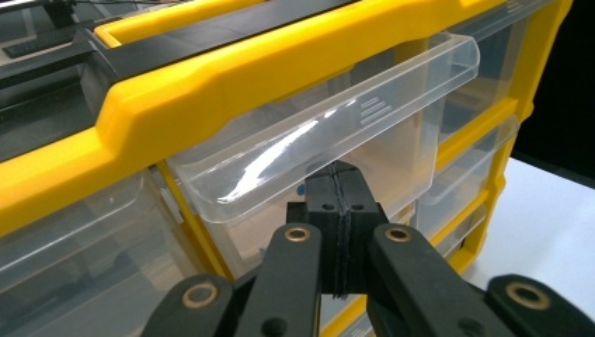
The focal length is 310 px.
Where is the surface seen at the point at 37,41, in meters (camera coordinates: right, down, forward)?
(-1.085, -0.529, 1.258)

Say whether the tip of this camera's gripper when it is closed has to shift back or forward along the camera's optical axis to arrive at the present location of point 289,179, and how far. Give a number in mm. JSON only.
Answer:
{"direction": "back", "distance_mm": 31}

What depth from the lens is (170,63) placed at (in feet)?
0.288

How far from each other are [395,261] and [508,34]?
0.657ft

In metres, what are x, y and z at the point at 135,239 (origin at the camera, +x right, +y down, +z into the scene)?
(-0.048, 0.021, 0.089)

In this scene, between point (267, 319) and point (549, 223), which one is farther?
point (549, 223)

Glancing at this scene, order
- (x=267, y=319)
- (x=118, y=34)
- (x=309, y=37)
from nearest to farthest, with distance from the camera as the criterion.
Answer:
(x=267, y=319)
(x=309, y=37)
(x=118, y=34)

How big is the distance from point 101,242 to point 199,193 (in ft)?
0.107

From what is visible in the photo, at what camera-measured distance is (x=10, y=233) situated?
0.226 ft

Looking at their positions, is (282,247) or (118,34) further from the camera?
(118,34)

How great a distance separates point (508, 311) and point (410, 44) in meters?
0.102

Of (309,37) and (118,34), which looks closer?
(309,37)

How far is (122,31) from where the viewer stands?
170 millimetres

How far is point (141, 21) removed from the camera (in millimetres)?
176

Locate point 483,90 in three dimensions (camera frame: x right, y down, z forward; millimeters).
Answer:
(128, -54, 209)

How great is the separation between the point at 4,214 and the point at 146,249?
0.032 meters

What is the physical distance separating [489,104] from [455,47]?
149mm

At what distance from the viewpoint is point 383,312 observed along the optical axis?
71mm

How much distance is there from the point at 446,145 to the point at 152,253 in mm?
182

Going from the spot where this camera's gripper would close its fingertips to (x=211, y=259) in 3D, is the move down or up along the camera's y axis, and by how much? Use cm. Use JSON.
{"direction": "down", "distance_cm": 2.1}

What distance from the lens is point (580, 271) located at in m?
0.329

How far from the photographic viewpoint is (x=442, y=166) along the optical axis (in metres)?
0.196

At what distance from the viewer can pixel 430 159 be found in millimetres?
170

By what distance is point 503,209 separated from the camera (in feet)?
1.337

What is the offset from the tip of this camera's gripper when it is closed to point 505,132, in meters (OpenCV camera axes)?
(0.147, -0.035, 0.115)

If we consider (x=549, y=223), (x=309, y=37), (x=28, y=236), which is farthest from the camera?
(x=549, y=223)

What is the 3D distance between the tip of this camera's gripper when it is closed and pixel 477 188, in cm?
22.5
